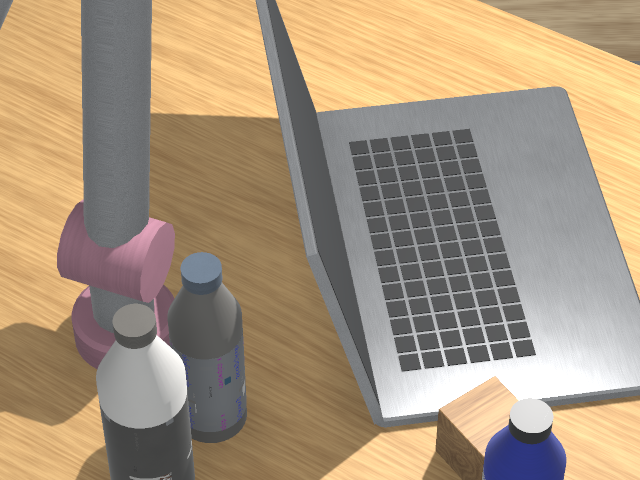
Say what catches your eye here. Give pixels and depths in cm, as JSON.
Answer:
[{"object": "bottle", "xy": [144, 402], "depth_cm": 130.8}]

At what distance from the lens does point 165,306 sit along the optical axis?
1515 mm

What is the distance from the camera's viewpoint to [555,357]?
4.949 ft

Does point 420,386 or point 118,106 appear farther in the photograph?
point 420,386

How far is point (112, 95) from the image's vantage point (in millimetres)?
1338

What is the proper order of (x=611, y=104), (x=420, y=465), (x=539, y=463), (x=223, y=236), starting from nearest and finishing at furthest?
(x=539, y=463), (x=420, y=465), (x=223, y=236), (x=611, y=104)

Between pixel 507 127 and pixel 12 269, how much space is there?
1.516 feet

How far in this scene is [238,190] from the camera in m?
1.649

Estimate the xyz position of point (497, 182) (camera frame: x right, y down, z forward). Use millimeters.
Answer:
(157, -51, 1639)

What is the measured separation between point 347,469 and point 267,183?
315mm

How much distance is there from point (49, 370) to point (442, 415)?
33.0cm

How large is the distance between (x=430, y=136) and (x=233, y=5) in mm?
267

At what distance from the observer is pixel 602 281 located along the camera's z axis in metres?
1.562

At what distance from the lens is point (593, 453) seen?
4.790 feet

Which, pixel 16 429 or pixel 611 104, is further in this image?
pixel 611 104

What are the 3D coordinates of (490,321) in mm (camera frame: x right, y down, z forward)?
(141, 67, 1532)

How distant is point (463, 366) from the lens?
150.2 centimetres

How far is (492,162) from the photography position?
1655mm
